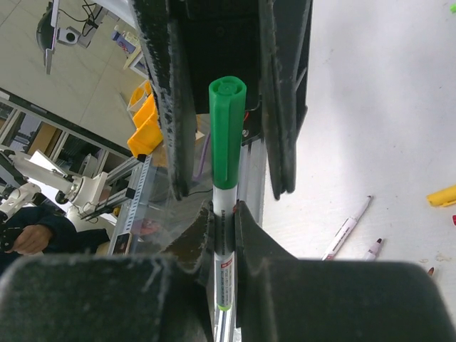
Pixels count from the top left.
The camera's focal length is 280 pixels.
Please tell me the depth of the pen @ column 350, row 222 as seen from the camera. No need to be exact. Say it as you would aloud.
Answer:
Twelve inches.
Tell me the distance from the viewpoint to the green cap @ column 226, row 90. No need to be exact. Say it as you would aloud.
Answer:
Four inches.
